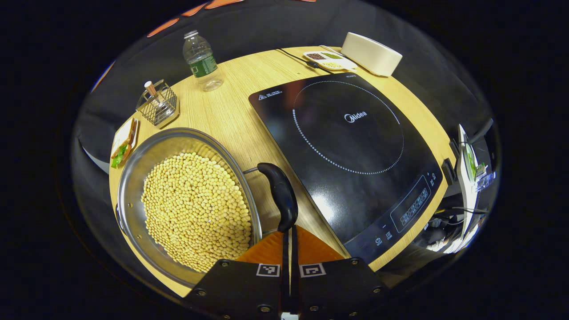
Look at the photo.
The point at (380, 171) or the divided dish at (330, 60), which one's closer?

I'd say the point at (380, 171).

